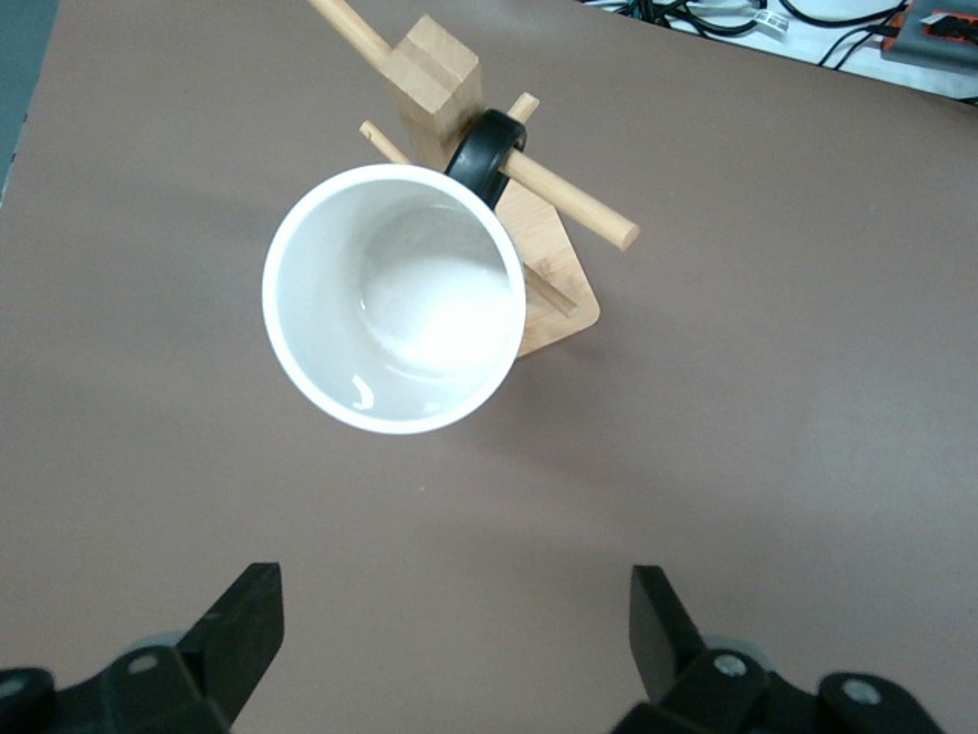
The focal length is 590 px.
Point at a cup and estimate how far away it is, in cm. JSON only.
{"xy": [395, 291], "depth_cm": 28.3}
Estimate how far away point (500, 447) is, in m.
0.529
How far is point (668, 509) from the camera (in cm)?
52.0
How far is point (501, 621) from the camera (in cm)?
52.1
